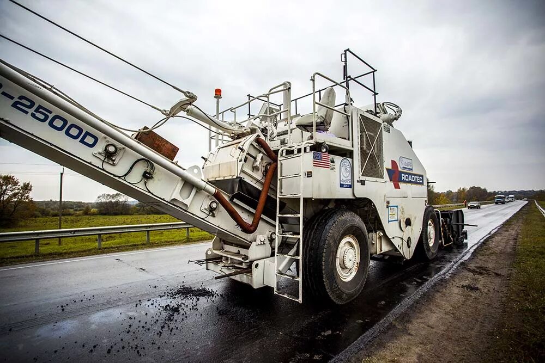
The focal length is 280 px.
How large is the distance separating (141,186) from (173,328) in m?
1.85

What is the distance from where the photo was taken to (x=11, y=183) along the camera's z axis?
14.7 metres

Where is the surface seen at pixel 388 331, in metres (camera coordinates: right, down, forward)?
(1.44, 1.86, 3.44)

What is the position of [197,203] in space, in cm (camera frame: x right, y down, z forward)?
(-105, 31, 387)

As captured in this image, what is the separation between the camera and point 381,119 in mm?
6066

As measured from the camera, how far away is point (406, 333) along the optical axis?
3381 millimetres

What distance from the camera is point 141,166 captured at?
3.40 metres

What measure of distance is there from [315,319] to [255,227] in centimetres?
152

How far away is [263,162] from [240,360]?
2.77m

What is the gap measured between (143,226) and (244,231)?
736cm

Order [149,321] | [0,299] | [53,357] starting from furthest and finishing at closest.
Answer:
[0,299] > [149,321] > [53,357]

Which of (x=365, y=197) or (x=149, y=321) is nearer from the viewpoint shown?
(x=149, y=321)

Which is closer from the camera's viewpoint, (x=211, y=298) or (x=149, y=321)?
(x=149, y=321)

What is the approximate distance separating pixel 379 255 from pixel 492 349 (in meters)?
4.22

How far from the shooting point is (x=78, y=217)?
22172 millimetres

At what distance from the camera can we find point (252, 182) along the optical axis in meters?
4.42

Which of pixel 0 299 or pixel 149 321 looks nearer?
pixel 149 321

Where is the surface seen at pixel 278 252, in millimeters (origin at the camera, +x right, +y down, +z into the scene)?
(96, 1183, 4625)

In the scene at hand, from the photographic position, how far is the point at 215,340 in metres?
3.24

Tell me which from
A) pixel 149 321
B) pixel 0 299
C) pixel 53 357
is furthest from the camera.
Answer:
pixel 0 299

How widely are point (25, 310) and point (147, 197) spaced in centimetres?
270

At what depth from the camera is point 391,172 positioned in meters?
5.70

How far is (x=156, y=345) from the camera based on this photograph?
312 centimetres
